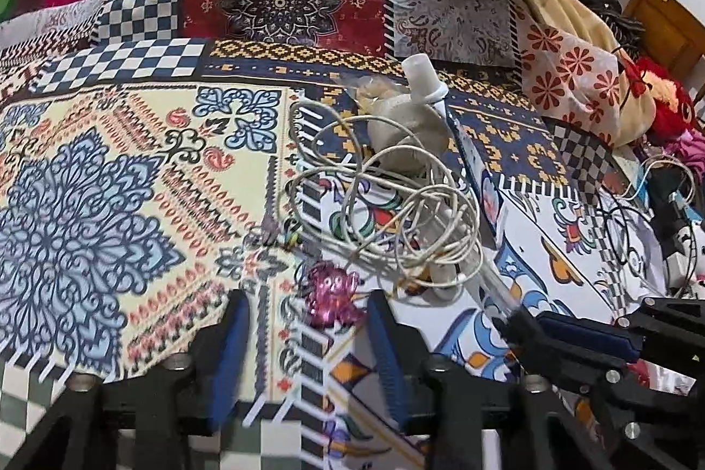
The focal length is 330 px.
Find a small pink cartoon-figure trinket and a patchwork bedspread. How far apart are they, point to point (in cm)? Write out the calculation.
Small pink cartoon-figure trinket: at (334, 286), depth ≈ 13.4 cm
Patchwork bedspread: at (75, 197), depth ≈ 13.8 cm
Offset across the image ≈ 13.4 cm
Depth offset = 13.8 - 13.4 = 0.4 cm
Straight-line distance = √(offset across the image² + depth offset²) = √(13.4² + 0.4²) = 13.4 cm
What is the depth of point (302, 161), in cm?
16.6
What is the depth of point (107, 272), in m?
0.123
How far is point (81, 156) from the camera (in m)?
0.152
